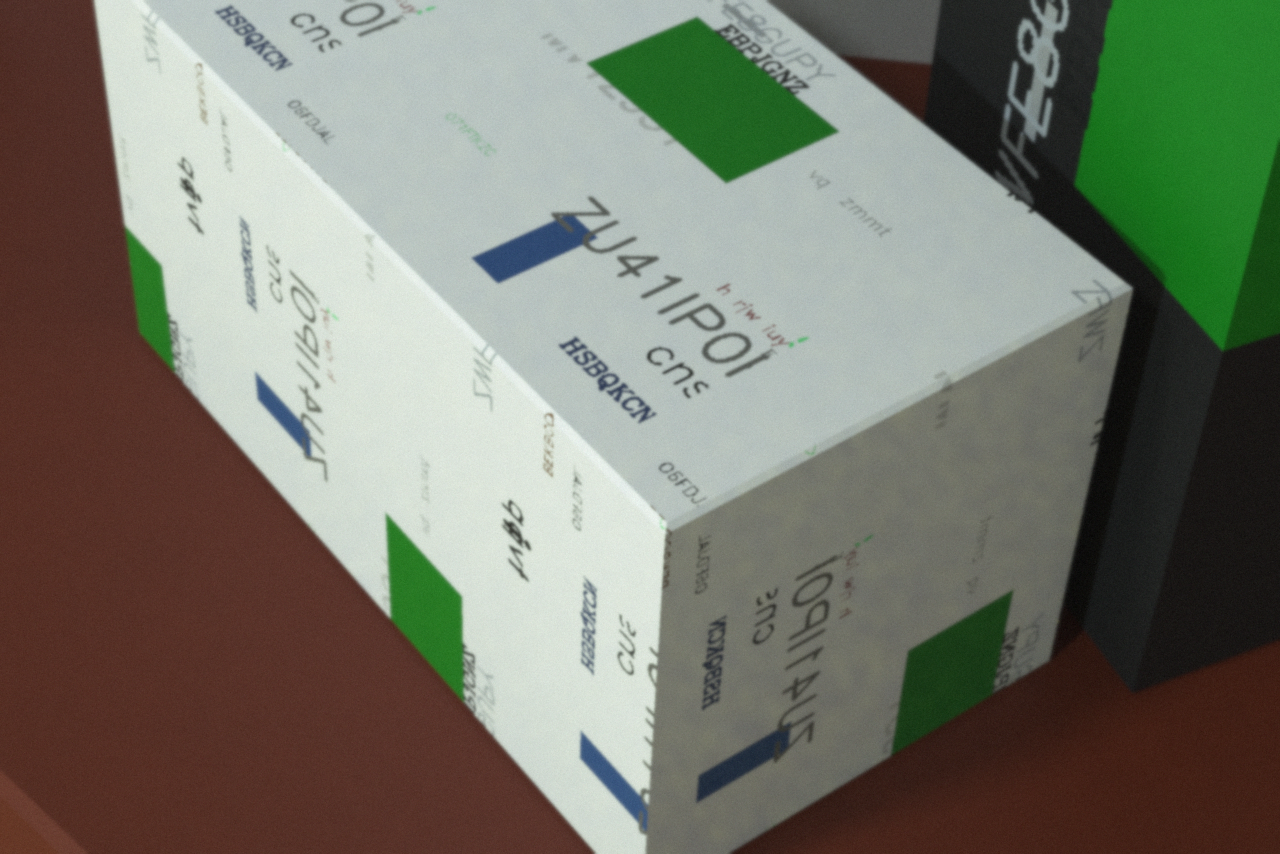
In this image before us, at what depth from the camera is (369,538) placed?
37.7 cm

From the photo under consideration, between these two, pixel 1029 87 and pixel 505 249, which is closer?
pixel 505 249

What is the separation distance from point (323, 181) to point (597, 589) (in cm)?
6.6

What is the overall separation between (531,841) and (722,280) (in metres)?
0.085

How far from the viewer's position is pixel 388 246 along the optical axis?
331 mm

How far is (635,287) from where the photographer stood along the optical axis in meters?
0.327

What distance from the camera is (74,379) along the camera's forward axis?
1.373 feet

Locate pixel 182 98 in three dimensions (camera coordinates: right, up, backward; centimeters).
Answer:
(-6.4, 4.6, -36.7)

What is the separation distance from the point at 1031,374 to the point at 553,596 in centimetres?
6.7

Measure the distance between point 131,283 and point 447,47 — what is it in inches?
3.89

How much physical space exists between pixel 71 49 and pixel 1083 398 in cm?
22.4

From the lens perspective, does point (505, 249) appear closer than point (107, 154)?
Yes

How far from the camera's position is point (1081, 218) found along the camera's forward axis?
0.354 metres

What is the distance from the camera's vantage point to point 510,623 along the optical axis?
1.138 ft

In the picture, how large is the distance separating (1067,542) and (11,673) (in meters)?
0.152

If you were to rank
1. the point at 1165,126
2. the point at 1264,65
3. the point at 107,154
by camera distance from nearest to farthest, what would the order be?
the point at 1264,65
the point at 1165,126
the point at 107,154

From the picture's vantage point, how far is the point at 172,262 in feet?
1.307

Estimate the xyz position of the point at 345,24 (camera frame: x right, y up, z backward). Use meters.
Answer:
(-0.041, 0.056, -0.364)

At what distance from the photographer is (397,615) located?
0.381 meters

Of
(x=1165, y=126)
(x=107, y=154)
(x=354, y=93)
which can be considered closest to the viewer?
(x=1165, y=126)

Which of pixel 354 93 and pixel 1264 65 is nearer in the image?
pixel 1264 65

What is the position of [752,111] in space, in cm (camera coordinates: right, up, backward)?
(1.5, 4.3, -35.3)

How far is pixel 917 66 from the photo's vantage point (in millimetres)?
486
